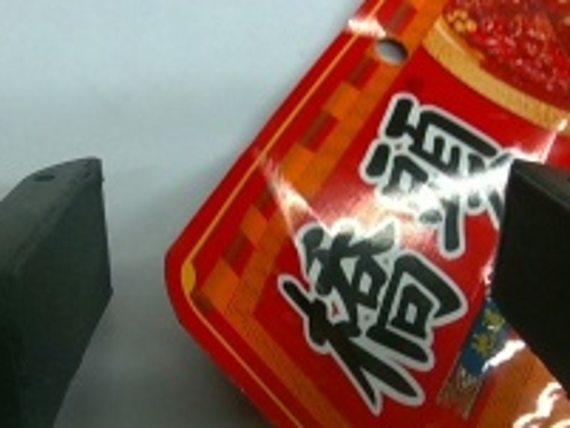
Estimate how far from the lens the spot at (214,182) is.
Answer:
approximately 0.121 m
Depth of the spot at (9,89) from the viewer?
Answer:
approximately 0.119 m
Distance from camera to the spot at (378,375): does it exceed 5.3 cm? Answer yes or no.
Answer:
yes
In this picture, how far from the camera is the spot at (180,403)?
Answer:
approximately 0.104 m
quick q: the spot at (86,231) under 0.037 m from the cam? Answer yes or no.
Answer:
no
